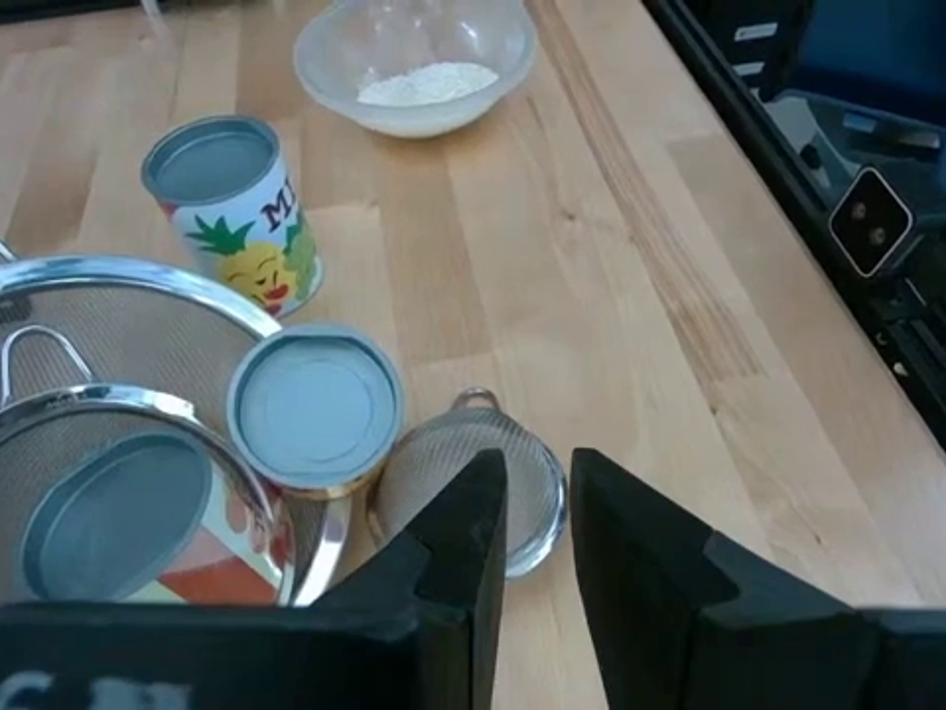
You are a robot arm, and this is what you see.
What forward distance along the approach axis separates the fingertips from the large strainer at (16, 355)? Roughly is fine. In the pointing direction, the distance still to close between the jaws and the large strainer at (16, 355) is 12 centimeters.
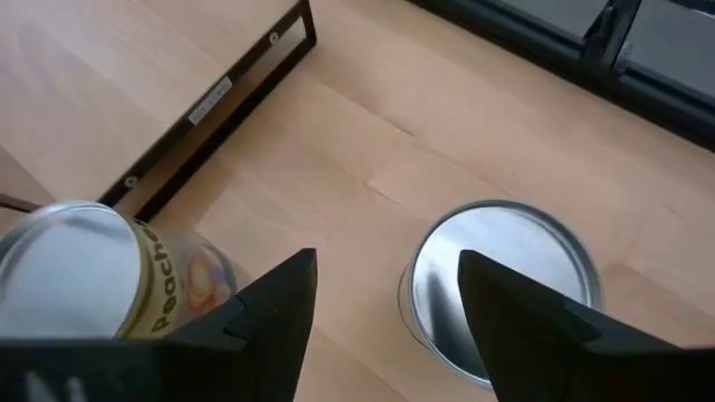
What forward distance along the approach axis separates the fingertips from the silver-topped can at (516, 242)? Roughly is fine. In the pointing direction, the distance still to close between the jaws and the silver-topped can at (516, 242) is 4 centimeters.
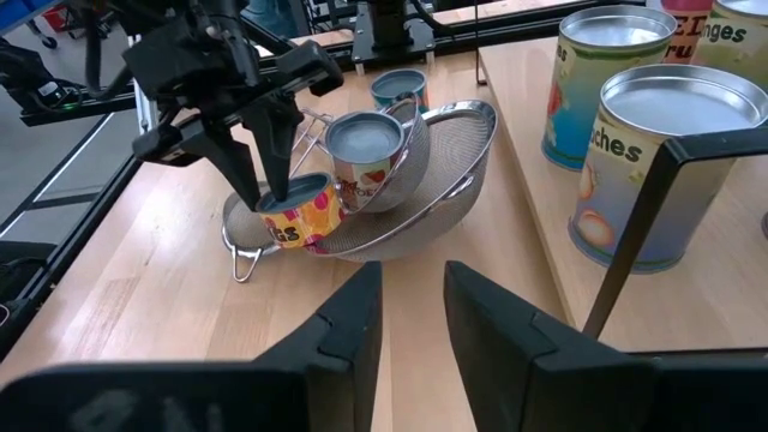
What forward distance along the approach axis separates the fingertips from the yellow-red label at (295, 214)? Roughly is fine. In the pointing direction, the distance still to close between the jaws and the yellow-red label at (295, 214) is 17 centimeters.
